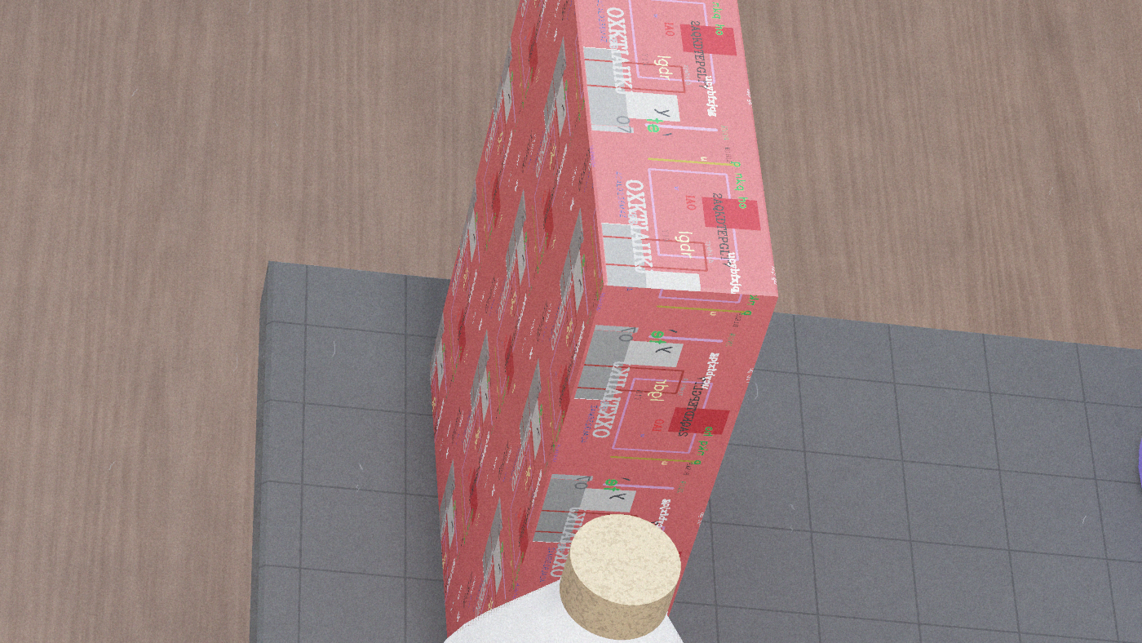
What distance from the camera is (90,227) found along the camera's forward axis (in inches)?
107.97

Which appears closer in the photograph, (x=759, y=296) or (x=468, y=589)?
(x=759, y=296)

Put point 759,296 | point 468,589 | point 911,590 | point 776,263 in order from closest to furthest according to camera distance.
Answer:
point 759,296
point 468,589
point 911,590
point 776,263

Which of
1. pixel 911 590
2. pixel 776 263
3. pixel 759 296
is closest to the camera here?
pixel 759 296

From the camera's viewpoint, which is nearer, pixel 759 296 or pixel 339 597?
pixel 759 296

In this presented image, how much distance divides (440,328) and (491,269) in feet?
0.349

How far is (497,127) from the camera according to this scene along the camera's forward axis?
1.381m

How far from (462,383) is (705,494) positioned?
182mm

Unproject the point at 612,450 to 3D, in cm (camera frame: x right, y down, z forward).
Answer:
(1.3, 4.0, 124.0)

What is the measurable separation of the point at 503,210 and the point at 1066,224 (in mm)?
1604

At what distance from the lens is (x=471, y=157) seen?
2851 millimetres

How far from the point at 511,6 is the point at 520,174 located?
1637 mm

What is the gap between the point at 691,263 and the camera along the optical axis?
1.190m

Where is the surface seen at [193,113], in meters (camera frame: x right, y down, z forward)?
(-0.267, -0.147, 2.828)

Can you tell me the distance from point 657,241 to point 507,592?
16.6cm

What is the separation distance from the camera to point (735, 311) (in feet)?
3.913

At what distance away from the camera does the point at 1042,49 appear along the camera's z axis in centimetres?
303.2

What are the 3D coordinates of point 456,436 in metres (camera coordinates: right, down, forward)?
(-0.041, 0.041, 1.428)

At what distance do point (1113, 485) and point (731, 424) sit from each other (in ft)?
1.089

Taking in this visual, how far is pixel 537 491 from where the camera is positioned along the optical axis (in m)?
1.263

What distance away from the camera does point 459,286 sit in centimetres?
144.2

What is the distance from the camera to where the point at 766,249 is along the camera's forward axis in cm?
119.9

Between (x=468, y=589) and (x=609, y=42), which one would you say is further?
(x=468, y=589)
